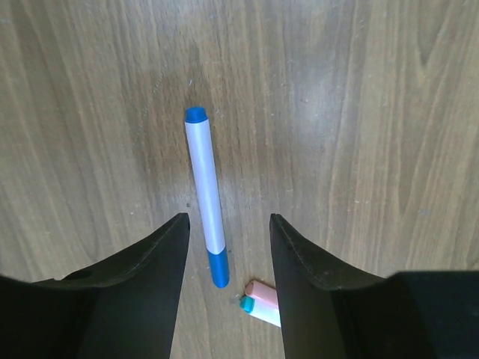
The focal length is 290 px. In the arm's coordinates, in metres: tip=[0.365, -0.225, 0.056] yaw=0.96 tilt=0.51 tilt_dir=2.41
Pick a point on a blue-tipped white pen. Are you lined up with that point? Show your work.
Blue-tipped white pen: at (197, 123)
Where the gripper would land: (227, 190)
Offset right in the image ≈ -0.015 m
Offset up in the image ≈ 0.044 m
Image right, in the arm's axes = (cos(yaw), sin(yaw)) = (cos(0.96), sin(0.96)) = (0.574, 0.819)
Image up, in the arm's axes = (-sin(yaw), cos(yaw)) = (-0.819, 0.574)
Move = offset right × image right + offset up × image up = -0.015 × (0.574, 0.819) + 0.044 × (-0.819, 0.574) = (-0.045, 0.013) m
New position = tip + move = (0.365, -0.225) + (-0.045, 0.013) = (0.320, -0.212) m
Distance to move = √((-0.045)² + 0.013²) = 0.047 m
Lined up (within 0.02 m)? 0.047 ≥ 0.02, so no
